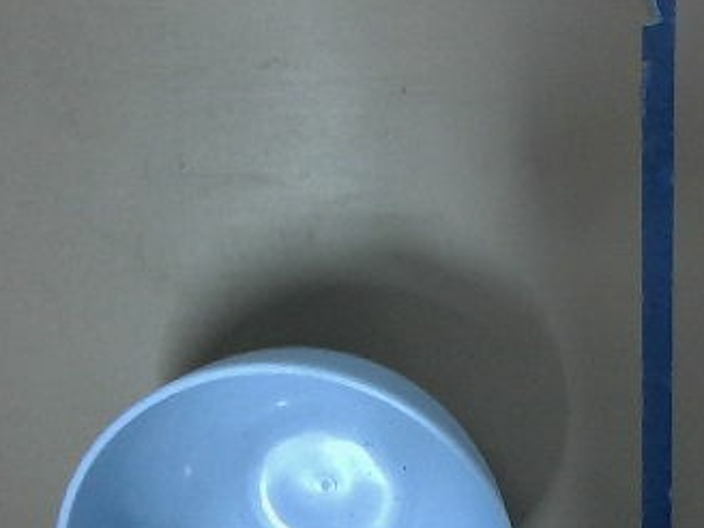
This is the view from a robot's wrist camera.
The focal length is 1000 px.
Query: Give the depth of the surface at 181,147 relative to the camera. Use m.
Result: approximately 0.325 meters
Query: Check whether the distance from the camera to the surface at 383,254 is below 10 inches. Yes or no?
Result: no
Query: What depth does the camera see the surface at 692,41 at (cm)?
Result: approximately 28.6 centimeters
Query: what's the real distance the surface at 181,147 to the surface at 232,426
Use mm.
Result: approximately 91 millimeters
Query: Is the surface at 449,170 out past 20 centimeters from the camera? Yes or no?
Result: yes
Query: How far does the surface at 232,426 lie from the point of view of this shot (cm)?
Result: approximately 33.2 centimeters
